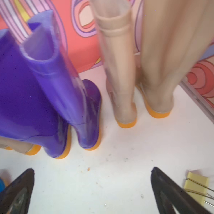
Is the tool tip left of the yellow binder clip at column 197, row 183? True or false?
true
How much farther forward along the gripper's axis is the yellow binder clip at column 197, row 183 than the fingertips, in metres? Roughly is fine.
0.08 m
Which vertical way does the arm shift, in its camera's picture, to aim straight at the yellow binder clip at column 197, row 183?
down
